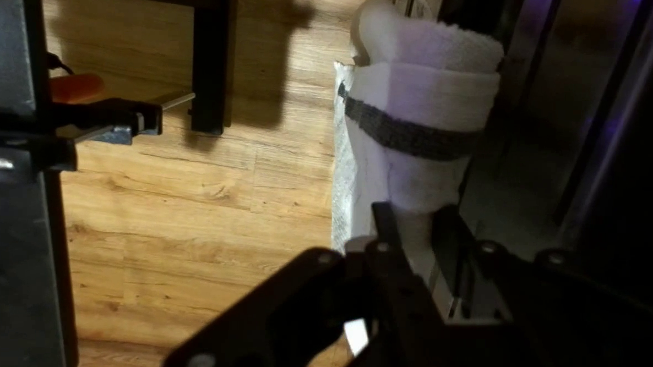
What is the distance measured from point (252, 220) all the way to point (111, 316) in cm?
54.7

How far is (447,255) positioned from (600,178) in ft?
0.217

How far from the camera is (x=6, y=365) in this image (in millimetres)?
282

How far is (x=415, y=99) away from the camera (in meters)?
0.158

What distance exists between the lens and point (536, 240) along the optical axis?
0.178 m

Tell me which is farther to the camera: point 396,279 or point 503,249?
point 503,249

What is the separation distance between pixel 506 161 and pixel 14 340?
328 millimetres

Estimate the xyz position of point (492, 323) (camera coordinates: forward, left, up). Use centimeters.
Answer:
(9.5, -3.9, -3.3)

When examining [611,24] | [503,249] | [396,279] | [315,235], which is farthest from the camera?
[315,235]

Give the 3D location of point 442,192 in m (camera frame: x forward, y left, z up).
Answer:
(0.164, -0.047, -0.004)

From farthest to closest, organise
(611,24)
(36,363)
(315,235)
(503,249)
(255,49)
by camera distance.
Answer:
(315,235) > (255,49) > (36,363) > (611,24) > (503,249)

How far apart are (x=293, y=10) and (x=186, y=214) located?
24.04 inches

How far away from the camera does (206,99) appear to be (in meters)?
0.917

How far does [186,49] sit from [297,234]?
56.2cm

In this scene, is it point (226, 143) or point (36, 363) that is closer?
point (36, 363)

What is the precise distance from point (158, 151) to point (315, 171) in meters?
0.415

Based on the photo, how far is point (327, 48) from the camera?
1.011 meters

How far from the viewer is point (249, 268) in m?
1.199

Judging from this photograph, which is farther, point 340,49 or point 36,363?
point 340,49

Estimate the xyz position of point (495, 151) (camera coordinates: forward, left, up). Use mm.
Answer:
(219, -93, 17)

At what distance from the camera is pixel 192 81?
903mm

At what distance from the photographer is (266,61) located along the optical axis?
100.9cm

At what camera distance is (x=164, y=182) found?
109.9 cm
